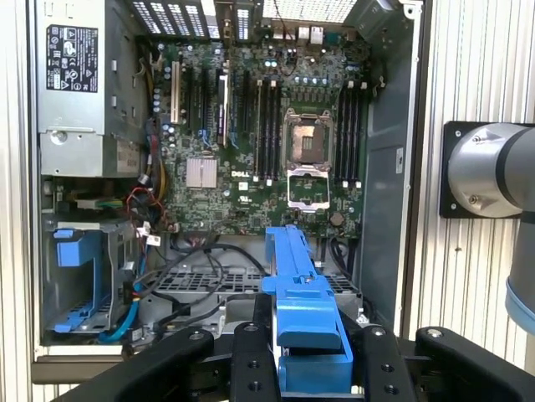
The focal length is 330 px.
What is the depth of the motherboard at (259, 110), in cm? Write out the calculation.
Actual size ~ 28.8 cm
Edges: (256, 233), (261, 43)
Size in the image = sqrt((261 - 256)**2 + (233 - 43)**2) = 190 px
Distance from the camera = focal length * actual size / size in the image = 330 * 28.8 / 190 = 50.0 cm
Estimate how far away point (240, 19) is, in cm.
42.3
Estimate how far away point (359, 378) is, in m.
0.109
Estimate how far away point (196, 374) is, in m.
0.105
